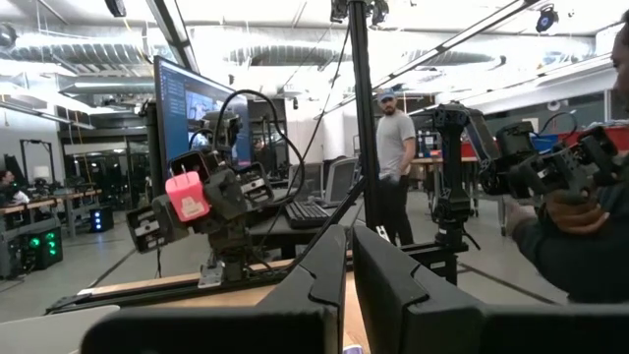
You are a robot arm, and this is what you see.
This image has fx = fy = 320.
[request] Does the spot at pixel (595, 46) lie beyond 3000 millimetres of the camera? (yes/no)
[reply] Yes
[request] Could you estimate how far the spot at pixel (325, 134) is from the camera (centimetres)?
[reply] ~449.1 centimetres
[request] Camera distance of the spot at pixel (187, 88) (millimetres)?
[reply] ~1216 millimetres
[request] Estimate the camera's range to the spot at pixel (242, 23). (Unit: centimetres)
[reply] ~404.4 centimetres
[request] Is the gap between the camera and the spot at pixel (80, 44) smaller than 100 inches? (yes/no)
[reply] No
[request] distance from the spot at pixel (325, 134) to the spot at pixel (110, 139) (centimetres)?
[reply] ~378.0 centimetres
